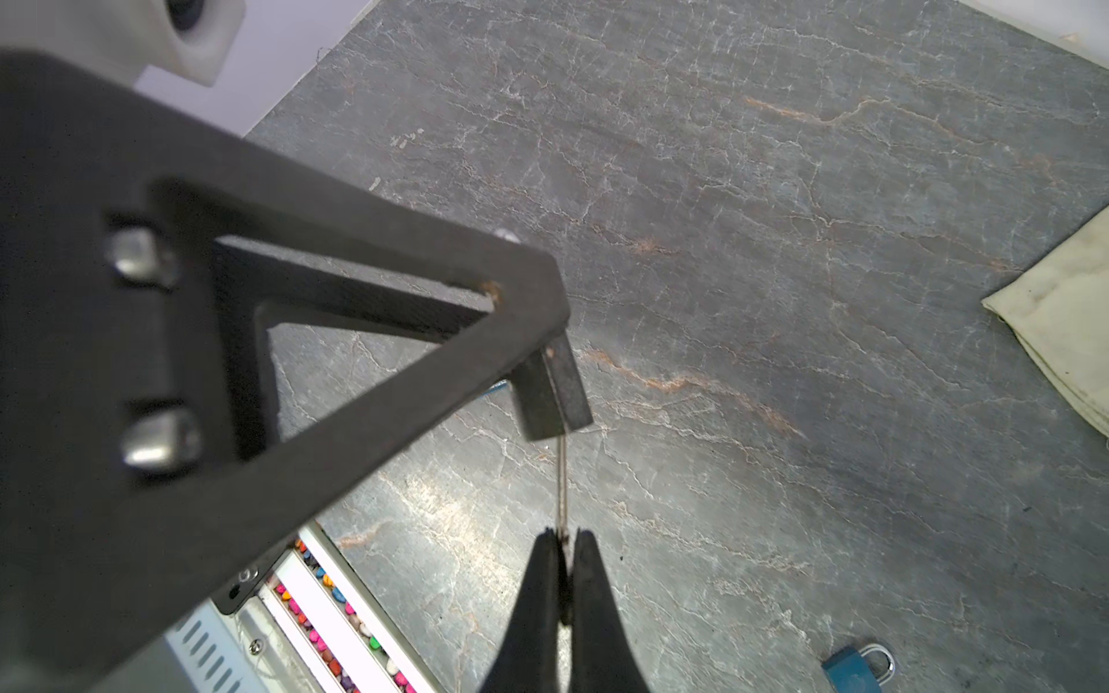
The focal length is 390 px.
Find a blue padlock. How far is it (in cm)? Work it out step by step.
Position in the image: (849, 672)
Edges: (822, 668), (895, 668)
Span in the image = 895 - 822 = 73 px
Real span ~ 4.7 cm
Distance from the camera = focal length * real span / span in the image = 390 * 4.7 / 73 = 25.1 cm
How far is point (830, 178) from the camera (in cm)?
33.7
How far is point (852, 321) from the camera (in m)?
0.306
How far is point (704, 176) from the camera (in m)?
0.350
